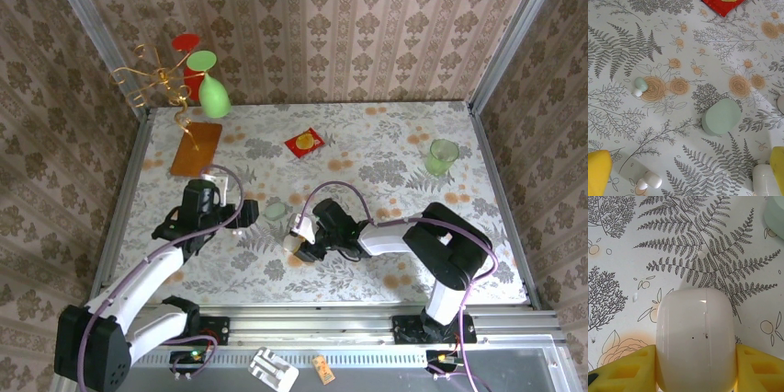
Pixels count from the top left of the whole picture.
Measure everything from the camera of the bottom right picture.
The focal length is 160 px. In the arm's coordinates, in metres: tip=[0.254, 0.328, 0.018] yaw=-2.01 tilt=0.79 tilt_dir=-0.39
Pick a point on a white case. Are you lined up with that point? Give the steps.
White case: pixel (694, 335)
Spot straight below the gripper: (695, 354)
Gap right in the image ≈ 0.001 m
Gap up in the image ≈ 0.009 m
Image right, in the arm's axes = (cos(yaw), sin(yaw)) = (cos(-2.01), sin(-2.01)) = (-0.425, -0.905)
Image up, in the arm's axes = (-sin(yaw), cos(yaw)) = (0.905, -0.425)
Move = gap right * image right + gap up * image up = 0.001 * (-0.425, -0.905) + 0.009 * (0.905, -0.425) = (0.008, -0.005) m
New position = tip + move = (0.254, 0.328) + (0.008, -0.005) = (0.262, 0.323) m
Length of the move = sqrt(0.008^2 + (-0.005)^2) = 0.009 m
Lined up (within 0.02 m)? 0.009 < 0.02, so yes
